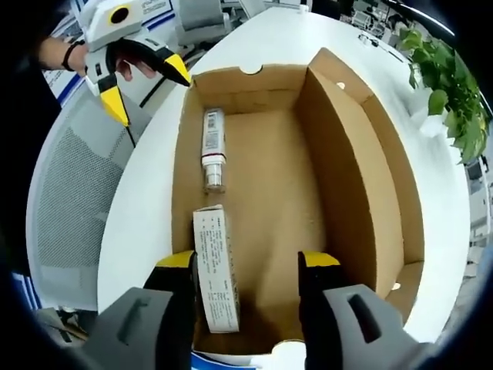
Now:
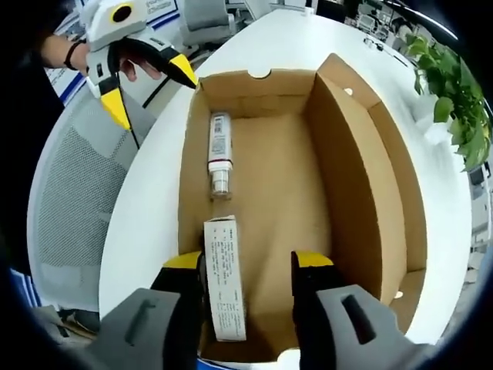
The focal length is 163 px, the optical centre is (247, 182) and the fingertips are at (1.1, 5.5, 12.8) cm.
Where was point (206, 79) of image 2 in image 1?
[199, 76]
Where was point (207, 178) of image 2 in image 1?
[201, 172]
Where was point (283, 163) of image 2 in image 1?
[275, 157]
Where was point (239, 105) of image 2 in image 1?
[232, 100]
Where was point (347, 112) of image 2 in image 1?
[339, 105]
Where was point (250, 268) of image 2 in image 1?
[244, 261]
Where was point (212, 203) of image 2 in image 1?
[206, 197]
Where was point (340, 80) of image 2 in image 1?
[331, 74]
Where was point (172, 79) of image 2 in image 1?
[168, 78]
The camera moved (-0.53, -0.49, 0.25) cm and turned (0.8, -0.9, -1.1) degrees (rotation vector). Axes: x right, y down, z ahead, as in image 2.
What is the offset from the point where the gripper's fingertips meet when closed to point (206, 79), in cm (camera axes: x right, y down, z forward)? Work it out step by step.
In image 1: (199, 76)
Lens distortion: too large to triangulate
Estimated depth ~ 16.5 cm
Right of the camera ~ -4.9 cm
Down from the camera ~ -12.5 cm
From the fingertips = (right, down, depth) - fingertips = (-4.9, -12.5, 16.5) - (1.1, 5.5, 12.8) = (-6.0, -18.0, 3.7) cm
Would the fingertips close on that exact spot? no
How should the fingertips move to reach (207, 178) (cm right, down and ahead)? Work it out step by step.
In image 1: (201, 172)
Lens distortion: small
Corrected for the turn = (201, 172) rotated by (-0.8, 0.9, 1.1) degrees = (204, 173)
Disparity in y = 173 - 178 = -5 px, too small to triangulate
Estimated depth ~ 18.5 cm
Right of the camera = (x - centre x) * depth / focal length = (207 - 247) * 18.5 / 163 = -4.5 cm
Down from the camera = (y - centre y) * depth / focal length = (178 - 182) * 18.5 / 163 = -0.5 cm
From the fingertips = (right, down, depth) - fingertips = (-4.5, -0.5, 18.5) - (1.1, 5.5, 12.8) = (-5.6, -6.0, 5.7) cm
Would the fingertips close on that exact spot? no
